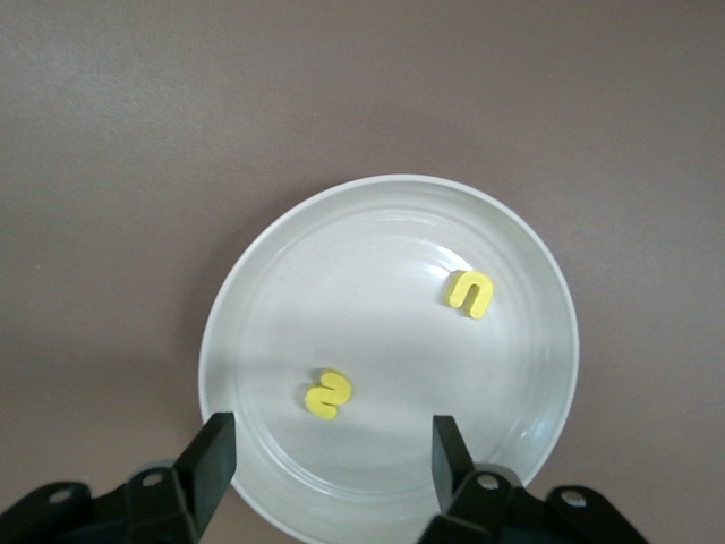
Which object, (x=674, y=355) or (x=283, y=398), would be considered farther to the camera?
(x=674, y=355)

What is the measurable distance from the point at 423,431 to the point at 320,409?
62 millimetres

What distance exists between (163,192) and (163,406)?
11.0 centimetres

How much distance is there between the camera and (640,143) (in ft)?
0.867

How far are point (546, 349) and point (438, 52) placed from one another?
17.4 cm

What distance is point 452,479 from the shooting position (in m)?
0.117

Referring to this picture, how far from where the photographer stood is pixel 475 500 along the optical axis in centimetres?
10.3

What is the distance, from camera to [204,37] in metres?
0.213

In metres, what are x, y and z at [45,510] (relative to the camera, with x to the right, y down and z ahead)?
(-0.072, 0.053, 0.098)

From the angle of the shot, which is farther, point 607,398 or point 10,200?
point 607,398

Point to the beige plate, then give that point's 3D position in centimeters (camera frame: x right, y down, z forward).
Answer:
(282, 272), at (-4.1, -0.1, 21.8)

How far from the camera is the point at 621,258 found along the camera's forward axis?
10.58 inches

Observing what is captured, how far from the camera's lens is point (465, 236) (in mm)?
235

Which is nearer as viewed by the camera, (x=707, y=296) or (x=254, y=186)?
(x=254, y=186)

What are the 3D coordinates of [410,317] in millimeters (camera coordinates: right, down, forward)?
(25, 24, 241)

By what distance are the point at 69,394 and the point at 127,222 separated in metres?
0.091

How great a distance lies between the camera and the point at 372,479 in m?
0.245

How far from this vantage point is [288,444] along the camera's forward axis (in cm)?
23.3
